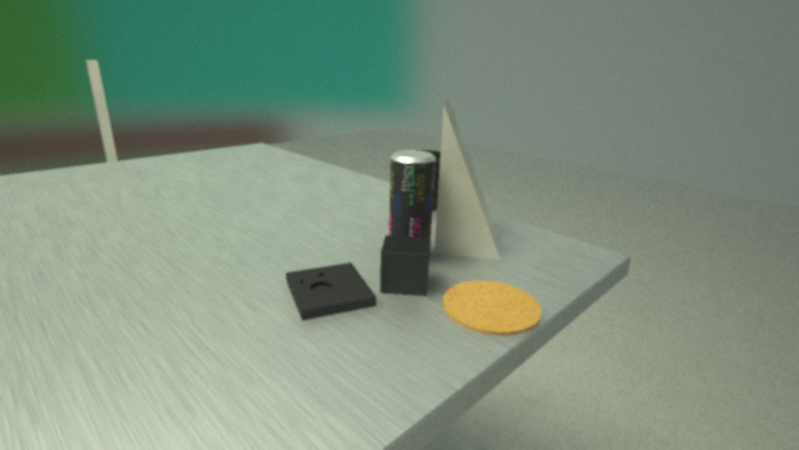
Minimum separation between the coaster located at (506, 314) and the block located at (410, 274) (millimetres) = 18
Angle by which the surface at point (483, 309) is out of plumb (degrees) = 90
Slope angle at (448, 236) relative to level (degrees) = 90
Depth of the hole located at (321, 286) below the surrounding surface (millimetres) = 5
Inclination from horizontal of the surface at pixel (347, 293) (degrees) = 0
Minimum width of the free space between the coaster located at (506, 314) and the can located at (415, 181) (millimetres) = 66
